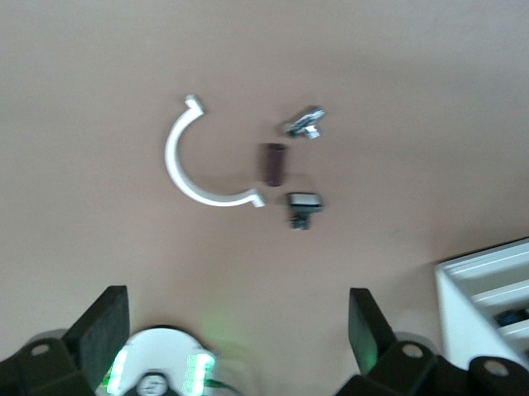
The hand-frame displacement from the fingertips to the tiny green-capped push button at (306,124) is 7.3 centimetres to the right, 9.0 centimetres up and 39.3 centimetres forward.
